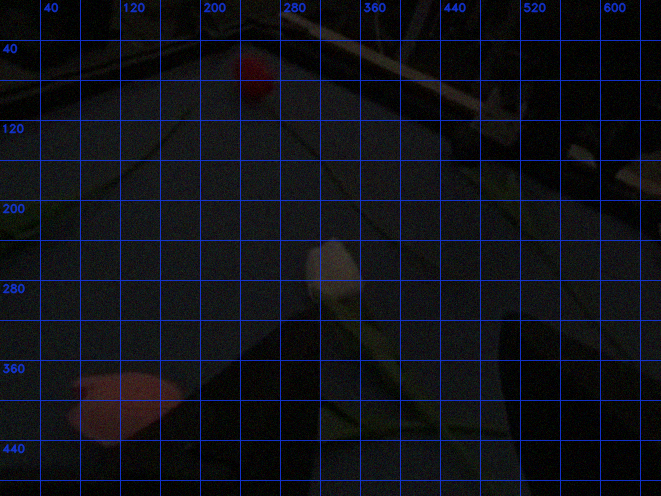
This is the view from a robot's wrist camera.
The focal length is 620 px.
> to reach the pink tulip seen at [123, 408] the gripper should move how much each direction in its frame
0.108 m left, 0.101 m down, 0.122 m forward
